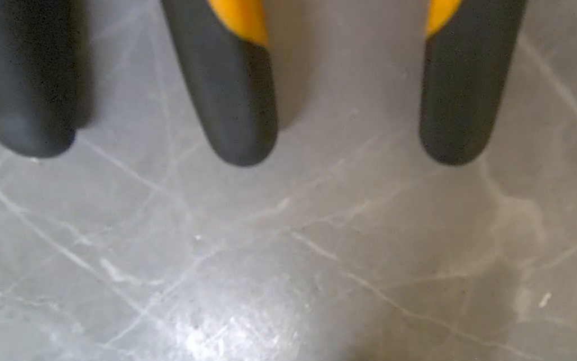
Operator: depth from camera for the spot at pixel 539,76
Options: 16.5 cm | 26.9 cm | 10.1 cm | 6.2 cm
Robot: 6.2 cm
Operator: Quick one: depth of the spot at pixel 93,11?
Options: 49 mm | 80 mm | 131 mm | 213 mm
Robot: 80 mm
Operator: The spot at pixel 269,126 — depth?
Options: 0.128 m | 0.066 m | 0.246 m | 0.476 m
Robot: 0.066 m
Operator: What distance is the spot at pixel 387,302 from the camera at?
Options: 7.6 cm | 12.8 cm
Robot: 7.6 cm
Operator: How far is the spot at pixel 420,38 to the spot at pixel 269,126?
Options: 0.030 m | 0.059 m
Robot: 0.030 m
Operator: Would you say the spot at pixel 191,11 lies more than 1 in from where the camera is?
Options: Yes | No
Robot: Yes
